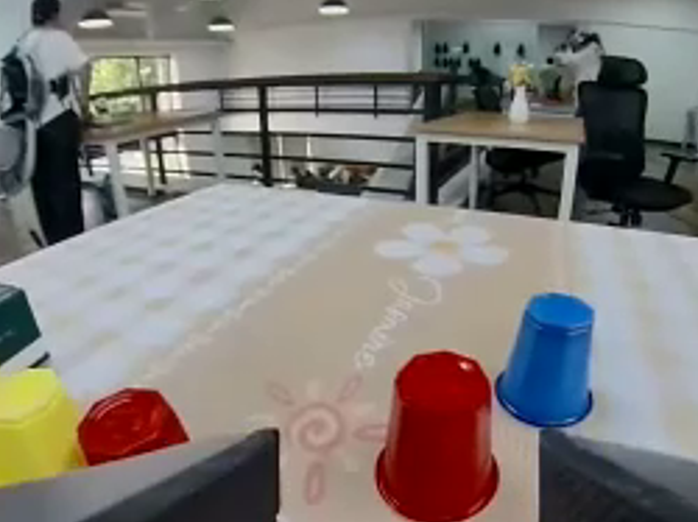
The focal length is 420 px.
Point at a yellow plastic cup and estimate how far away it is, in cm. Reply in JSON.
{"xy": [43, 425], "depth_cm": 16.4}
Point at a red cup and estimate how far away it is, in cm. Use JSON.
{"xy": [434, 470], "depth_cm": 19.5}
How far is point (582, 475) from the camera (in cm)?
6.9
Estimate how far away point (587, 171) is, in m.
2.123
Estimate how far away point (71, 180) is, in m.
2.022
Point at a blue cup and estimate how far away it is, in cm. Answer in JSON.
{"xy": [545, 392], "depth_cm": 26.4}
